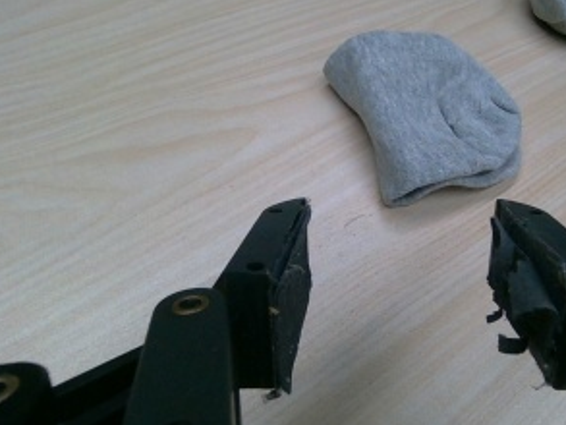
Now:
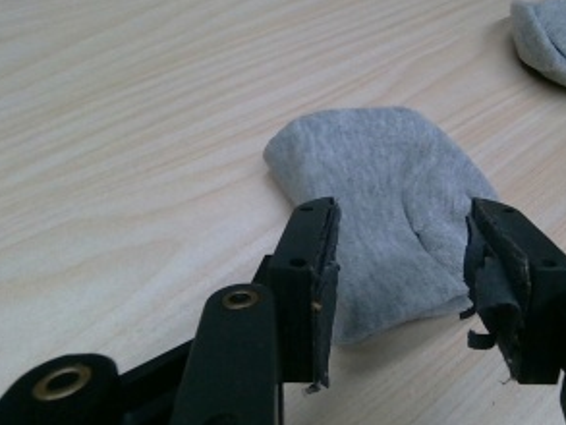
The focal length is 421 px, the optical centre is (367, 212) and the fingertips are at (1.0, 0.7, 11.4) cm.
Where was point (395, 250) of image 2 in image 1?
[434, 133]
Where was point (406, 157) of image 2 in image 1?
[442, 71]
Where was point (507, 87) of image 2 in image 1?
[524, 37]
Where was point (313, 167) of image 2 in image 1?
[369, 69]
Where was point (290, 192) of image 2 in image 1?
[347, 94]
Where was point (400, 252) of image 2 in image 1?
[438, 134]
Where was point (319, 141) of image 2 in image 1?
[373, 52]
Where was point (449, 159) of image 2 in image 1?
[476, 76]
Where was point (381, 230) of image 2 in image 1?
[422, 120]
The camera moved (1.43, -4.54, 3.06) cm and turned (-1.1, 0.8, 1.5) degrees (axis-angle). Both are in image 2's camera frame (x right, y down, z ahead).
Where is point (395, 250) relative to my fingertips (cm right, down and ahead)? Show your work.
In image 1: (434, 133)
Lens distortion: small
With the camera's turn undone = (434, 133) rotated by (1.1, -0.8, -1.5) degrees = (426, 123)
Disparity in y = 123 - 250 = -127 px
Pixels from centre = 123 - 212 = -89 px
Depth = (focal length × move down - pixels from centre × move ahead) / disparity = (421 × (-4.54) - (-89) × 3.06) / (-127) = (-1911.34 - (-272.34)) / (-127) = -1639 / (-127) = 12.9 cm
Right of the camera = (x - centre x) × depth / focal length = (395 - 367) × 12.9 / 421 = 0.9 cm
Down from the camera = (y - centre y) × depth / focal length = (250 - 212) × 12.9 / 421 = 1.2 cm
Offset = (right, down, depth) - fingertips = (0.9, 1.2, 12.9) - (1.0, 0.7, 11.4) = (-0.1, 0.5, 1.5) cm
Between the fingers? maybe
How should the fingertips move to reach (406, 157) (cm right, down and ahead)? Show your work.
In image 1: (442, 71)
Lens distortion: small
With the camera's turn undone = (442, 71) rotated by (1.1, -0.8, -1.5) degrees = (433, 60)
Disparity in y = 60 - 157 = -97 px
Pixels from centre = 60 - 212 = -152 px
Depth = (focal length × move down - pixels from centre × move ahead) / disparity = (421 × (-4.54) - (-152) × 3.06) / (-97) = (-1911.34 - (-465.12)) / (-97) = -1446.22 / (-97) = 14.9 cm
Right of the camera = (x - centre x) × depth / focal length = (406 - 367) × 14.9 / 421 = 1.4 cm
Down from the camera = (y - centre y) × depth / focal length = (157 - 212) × 14.9 / 421 = -1.9 cm
Offset = (right, down, depth) - fingertips = (1.4, -1.9, 14.9) - (1.0, 0.7, 11.4) = (0.4, -2.6, 3.5) cm
Between the fingers? no
